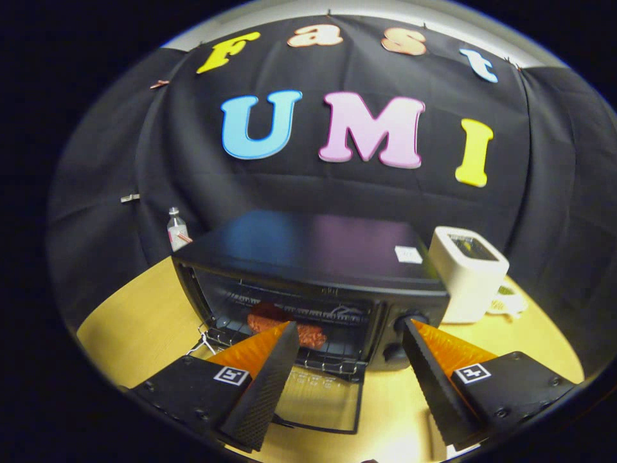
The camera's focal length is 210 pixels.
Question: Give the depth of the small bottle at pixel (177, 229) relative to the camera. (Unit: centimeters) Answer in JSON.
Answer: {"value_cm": 54.8}

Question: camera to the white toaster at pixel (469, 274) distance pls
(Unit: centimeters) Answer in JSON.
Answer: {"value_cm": 27.1}

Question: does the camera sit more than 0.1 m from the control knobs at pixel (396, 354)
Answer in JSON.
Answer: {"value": true}

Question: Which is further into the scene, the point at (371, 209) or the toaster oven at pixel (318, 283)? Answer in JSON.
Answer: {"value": "point at (371, 209)"}

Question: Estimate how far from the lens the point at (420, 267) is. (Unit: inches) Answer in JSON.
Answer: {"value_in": 8.2}

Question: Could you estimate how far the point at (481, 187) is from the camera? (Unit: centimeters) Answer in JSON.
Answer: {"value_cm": 60.0}

